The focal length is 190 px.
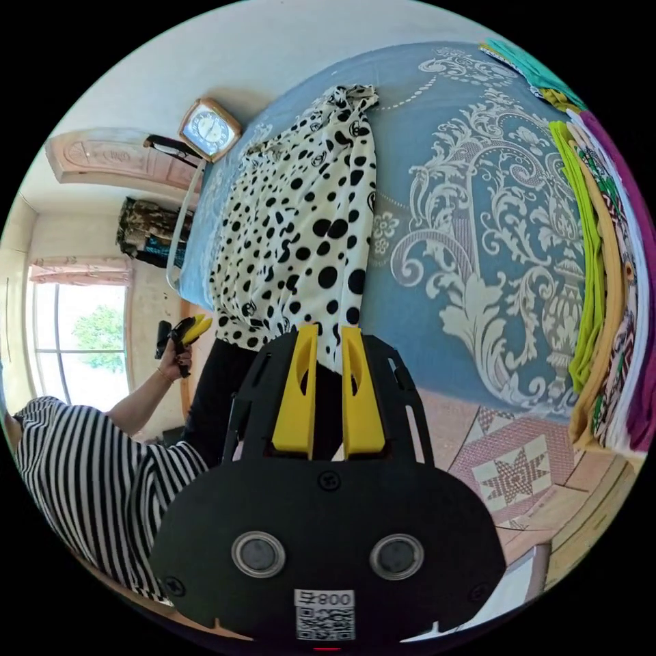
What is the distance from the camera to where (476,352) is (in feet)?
0.423

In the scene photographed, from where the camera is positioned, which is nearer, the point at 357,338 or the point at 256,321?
the point at 357,338

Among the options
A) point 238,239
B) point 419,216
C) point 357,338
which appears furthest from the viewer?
point 238,239

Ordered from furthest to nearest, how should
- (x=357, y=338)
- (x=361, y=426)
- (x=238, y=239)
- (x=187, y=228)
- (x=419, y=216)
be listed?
(x=187, y=228)
(x=238, y=239)
(x=419, y=216)
(x=357, y=338)
(x=361, y=426)

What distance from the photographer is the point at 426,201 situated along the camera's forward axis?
15.4 cm

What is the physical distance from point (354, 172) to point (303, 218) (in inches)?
3.77

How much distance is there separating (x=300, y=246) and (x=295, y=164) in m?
0.217

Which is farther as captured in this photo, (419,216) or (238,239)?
(238,239)

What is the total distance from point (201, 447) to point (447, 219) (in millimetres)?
468

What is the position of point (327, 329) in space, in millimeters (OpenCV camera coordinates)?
(1, -3, 210)

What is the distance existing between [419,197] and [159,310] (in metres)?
2.982

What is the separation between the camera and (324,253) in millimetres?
212

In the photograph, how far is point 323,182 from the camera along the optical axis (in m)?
0.222

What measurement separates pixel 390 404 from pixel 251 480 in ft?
0.187

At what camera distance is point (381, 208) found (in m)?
0.185

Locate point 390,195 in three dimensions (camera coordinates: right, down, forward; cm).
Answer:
(7.2, -15.6, 17.8)

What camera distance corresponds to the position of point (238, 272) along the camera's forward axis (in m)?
0.355

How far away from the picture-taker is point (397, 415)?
0.068 m

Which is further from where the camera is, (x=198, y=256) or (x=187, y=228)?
(x=187, y=228)

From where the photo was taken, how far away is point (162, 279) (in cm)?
191.4

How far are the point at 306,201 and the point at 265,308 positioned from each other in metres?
0.171

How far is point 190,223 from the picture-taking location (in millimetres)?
1434

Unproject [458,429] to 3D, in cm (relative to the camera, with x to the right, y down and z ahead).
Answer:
(42.1, 30.9, 48.1)
